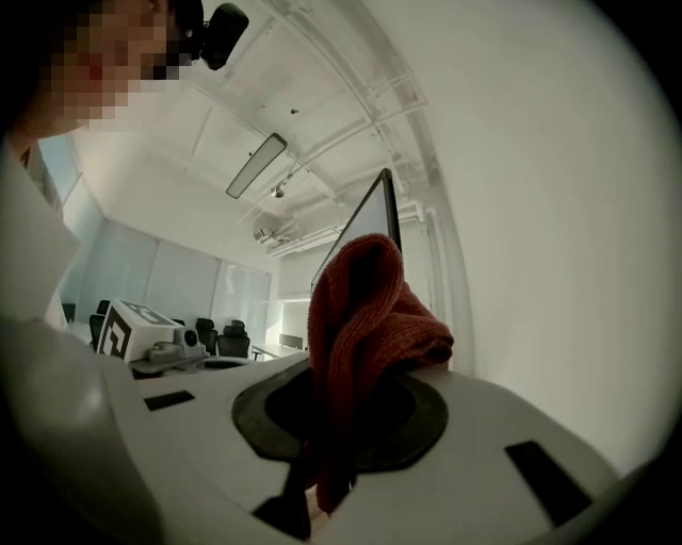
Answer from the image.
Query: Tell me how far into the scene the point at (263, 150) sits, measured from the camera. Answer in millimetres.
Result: Approx. 1244 mm.
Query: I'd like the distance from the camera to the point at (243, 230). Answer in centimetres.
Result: Approx. 310.3 cm.
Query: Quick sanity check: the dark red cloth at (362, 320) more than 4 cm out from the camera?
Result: Yep.
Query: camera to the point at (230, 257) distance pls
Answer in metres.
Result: Approx. 2.831 m.
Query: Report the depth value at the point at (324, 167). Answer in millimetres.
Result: Approx. 2275 mm.
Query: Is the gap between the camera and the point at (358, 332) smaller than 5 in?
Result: Yep.
